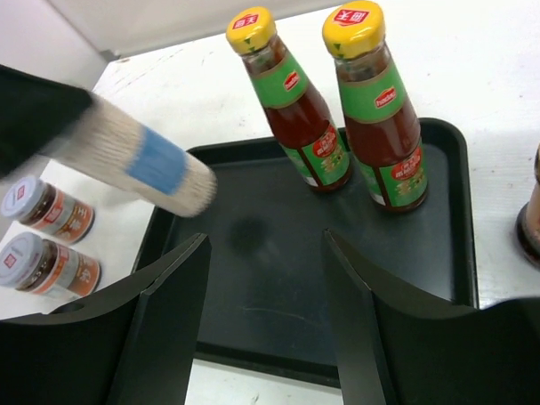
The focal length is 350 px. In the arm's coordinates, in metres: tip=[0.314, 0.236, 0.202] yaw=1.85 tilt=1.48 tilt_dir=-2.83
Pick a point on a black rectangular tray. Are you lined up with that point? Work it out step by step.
Black rectangular tray: pixel (284, 255)
Spot straight below the gripper: (365, 331)
Gap right in the image ~ -0.067 m
Gap up in the image ~ 0.081 m
Image right, in the arm's axes = (cos(yaw), sin(yaw)) = (cos(1.85), sin(1.85)) = (-0.276, 0.961)
Image up, in the arm's axes = (-sin(yaw), cos(yaw)) = (-0.961, -0.276)
Move = gap right * image right + gap up * image up = -0.067 * (-0.276, 0.961) + 0.081 * (-0.961, -0.276) = (-0.059, -0.087) m
Goal = tip + move = (0.314, 0.236) + (-0.059, -0.087) = (0.255, 0.149) m
Length of the move = sqrt((-0.059)**2 + (-0.087)**2) = 0.105 m
Lined up (within 0.02 m)? 0.105 >= 0.02, so no
